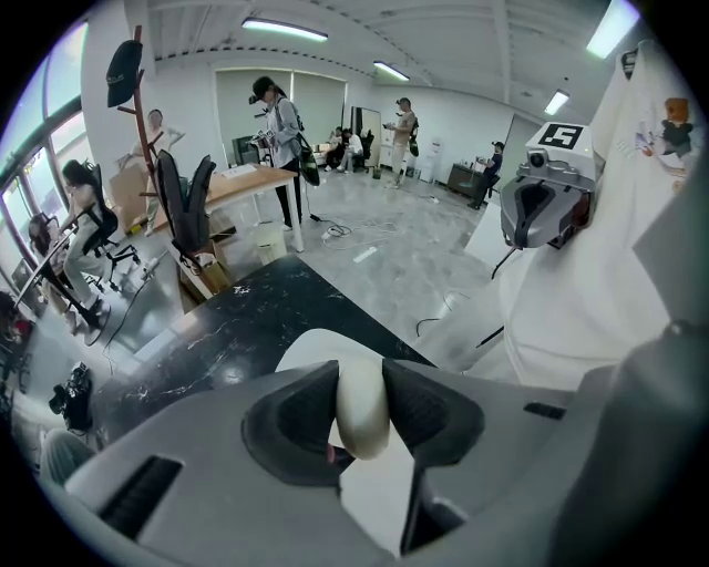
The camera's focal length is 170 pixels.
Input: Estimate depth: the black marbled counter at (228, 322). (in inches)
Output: 7.9
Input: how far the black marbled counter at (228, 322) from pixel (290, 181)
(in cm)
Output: 123.9
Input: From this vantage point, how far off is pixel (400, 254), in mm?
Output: 1738
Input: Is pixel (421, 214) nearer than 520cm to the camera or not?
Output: yes
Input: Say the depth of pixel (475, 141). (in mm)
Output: 2836
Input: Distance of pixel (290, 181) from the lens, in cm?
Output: 109.7
